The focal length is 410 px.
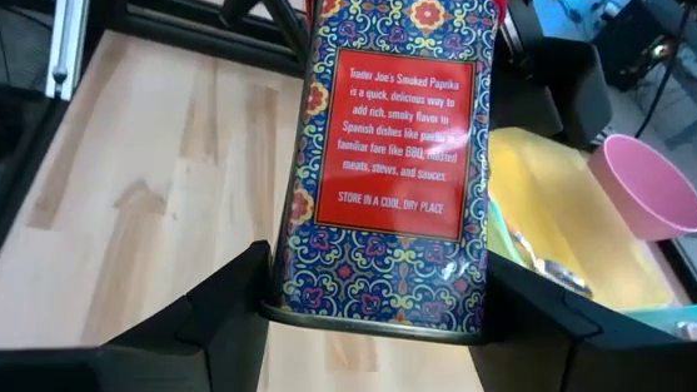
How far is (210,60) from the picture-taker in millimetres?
445

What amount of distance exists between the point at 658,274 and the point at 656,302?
0.028 metres

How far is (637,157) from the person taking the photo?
56.1 cm

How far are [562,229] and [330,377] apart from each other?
1.170 feet

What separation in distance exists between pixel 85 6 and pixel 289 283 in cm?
39.2

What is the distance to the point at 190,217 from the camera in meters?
0.330

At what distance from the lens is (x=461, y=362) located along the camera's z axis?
1.155 feet

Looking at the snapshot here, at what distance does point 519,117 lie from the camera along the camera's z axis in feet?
0.545

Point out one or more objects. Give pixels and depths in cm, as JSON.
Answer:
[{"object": "smoked paprika tin", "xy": [391, 159], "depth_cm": 8.0}]

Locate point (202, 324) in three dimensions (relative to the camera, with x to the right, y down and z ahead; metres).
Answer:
(-0.024, 0.021, 0.064)

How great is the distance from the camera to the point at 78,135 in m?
0.331

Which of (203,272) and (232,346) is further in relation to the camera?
(203,272)

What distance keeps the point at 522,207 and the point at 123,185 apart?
435 mm

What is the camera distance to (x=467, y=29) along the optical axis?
0.281ft

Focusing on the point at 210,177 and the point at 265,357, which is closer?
the point at 265,357

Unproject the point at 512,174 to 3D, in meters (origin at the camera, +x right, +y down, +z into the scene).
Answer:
(0.212, -0.028, 0.538)

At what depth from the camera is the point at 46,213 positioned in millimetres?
287

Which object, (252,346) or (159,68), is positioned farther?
(159,68)
